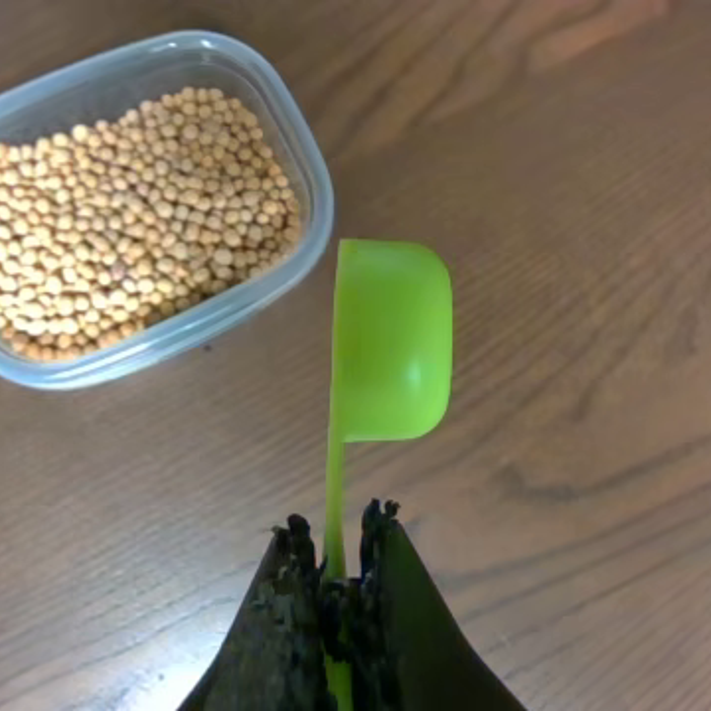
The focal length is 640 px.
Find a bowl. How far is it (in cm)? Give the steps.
Location: (85, 91)
Edge pixels: (61, 70), (180, 352)
Size in pixels = √((180 - 61)² + (352 - 70)²) = 306 px
Real size ≈ 12.3 cm
Distance = focal length · real size / size in pixels = 640 · 12.3 / 306 = 25.7 cm
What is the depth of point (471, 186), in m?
0.351
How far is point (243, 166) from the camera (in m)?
0.287
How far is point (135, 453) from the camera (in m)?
0.313
